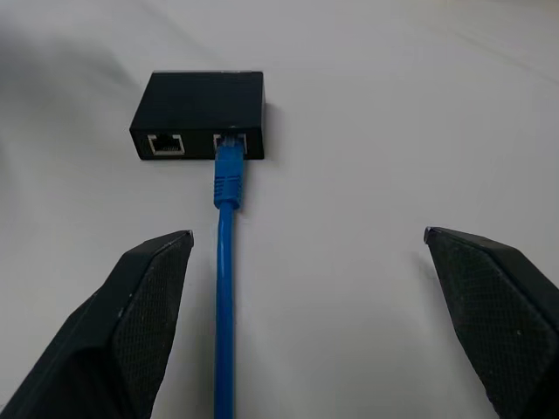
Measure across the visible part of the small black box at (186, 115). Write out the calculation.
Real span: about 5.5 cm
Edges: (134, 115), (263, 115)
Apparent span = 263 - 134 = 129 px
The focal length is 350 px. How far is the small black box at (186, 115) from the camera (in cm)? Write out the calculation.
Depth = focal length * real span / apparent span = 350 * 5.5 / 129 = 14.9 cm
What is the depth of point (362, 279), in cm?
11.9
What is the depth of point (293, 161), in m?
0.16
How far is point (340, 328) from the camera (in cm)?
10.9
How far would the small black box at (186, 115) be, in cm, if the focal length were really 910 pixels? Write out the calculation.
Depth = focal length * real span / apparent span = 910 * 5.5 / 129 = 38.8 cm
